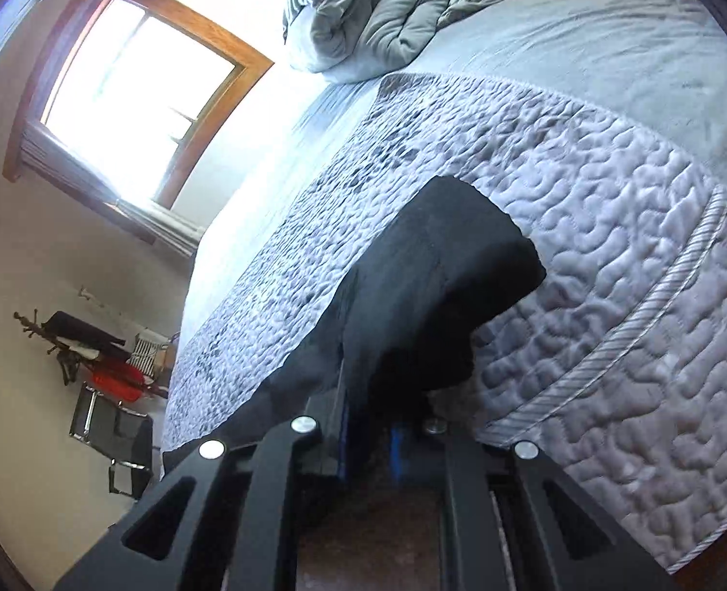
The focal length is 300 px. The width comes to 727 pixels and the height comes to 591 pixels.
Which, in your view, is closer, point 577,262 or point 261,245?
point 577,262

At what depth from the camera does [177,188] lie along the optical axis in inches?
72.76

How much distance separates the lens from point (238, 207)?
126.7 centimetres

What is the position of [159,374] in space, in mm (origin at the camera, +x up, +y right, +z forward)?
(-700, -1822, 2121)

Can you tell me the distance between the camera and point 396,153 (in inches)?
16.59

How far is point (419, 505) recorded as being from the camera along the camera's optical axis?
0.493ft

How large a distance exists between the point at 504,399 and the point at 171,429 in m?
0.956

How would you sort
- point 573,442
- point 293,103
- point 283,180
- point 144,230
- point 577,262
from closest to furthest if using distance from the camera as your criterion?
point 573,442 → point 577,262 → point 283,180 → point 293,103 → point 144,230

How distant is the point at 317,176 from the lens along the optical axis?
67.2 cm

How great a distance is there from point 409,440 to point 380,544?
0.162 meters

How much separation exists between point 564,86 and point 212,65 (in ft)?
7.362

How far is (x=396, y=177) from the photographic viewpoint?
392 millimetres

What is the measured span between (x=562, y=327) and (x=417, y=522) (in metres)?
0.159

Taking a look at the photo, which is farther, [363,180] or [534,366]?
[363,180]

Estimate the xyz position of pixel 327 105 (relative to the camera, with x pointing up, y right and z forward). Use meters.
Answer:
(0.741, -0.146, 0.987)

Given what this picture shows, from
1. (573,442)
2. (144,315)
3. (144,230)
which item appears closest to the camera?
(573,442)

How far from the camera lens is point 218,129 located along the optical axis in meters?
1.664

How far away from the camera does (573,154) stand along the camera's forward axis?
7.51 inches

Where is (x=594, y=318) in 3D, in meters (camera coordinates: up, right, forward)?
(-0.015, 0.147, 0.148)

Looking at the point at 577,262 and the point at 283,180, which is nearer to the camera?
the point at 577,262

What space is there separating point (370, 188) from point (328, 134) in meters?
0.488

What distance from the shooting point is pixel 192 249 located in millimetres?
2030

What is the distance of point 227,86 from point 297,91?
1.713 ft
